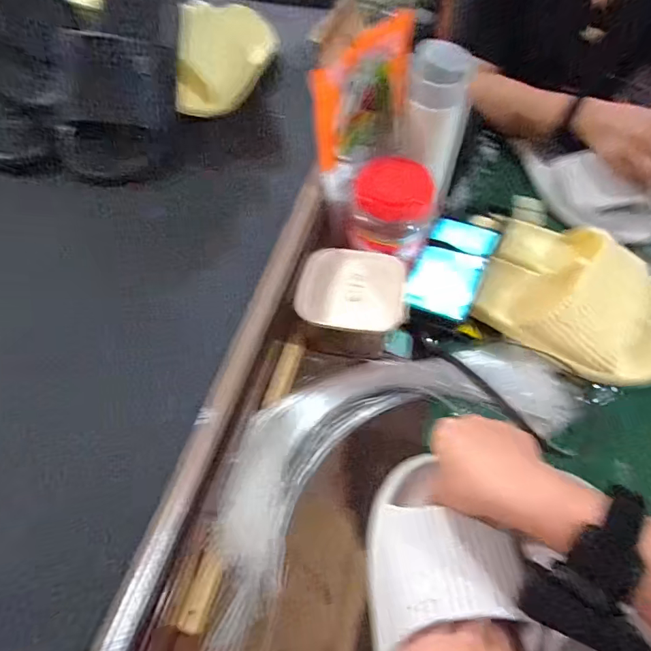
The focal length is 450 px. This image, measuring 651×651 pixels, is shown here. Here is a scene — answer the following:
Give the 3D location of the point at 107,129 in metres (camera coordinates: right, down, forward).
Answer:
(-0.240, -0.216, 0.492)

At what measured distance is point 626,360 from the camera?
1.522 feet

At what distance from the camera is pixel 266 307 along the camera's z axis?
0.413m

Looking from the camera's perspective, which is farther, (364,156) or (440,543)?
(364,156)

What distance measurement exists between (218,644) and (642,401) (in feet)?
1.576

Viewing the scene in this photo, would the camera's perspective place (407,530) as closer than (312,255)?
Yes

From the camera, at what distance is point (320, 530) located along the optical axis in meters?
0.395

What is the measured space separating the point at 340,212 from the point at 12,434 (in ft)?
1.323

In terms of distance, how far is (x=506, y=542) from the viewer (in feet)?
1.144

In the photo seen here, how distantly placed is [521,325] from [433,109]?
10.10 inches

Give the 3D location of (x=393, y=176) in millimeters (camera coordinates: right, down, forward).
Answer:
(74, -163, 487)

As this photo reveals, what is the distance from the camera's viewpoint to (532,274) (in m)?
0.524

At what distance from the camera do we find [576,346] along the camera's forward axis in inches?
18.43

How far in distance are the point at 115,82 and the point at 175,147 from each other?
8.8 cm

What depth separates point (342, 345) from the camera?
1.642ft

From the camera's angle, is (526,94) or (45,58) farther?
(526,94)

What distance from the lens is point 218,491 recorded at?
15.31 inches

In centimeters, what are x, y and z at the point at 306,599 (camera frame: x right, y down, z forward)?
(-1.6, 22.4, 36.7)

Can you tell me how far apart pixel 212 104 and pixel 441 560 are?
55.1 cm

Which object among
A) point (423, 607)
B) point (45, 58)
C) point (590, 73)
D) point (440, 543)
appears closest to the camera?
point (423, 607)

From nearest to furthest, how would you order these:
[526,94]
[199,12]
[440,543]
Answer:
[440,543] < [199,12] < [526,94]

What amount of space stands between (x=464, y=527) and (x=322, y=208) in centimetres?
35.9

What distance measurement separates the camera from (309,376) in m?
0.491
